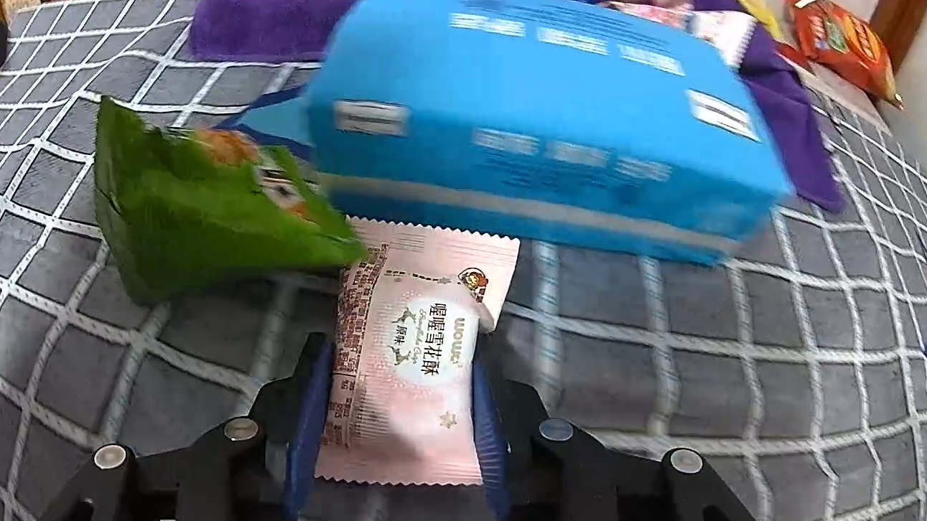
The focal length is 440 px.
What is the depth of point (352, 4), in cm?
18.5
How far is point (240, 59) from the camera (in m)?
0.22
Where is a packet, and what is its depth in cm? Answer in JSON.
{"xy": [416, 303], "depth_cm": 11.4}
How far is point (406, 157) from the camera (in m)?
0.13
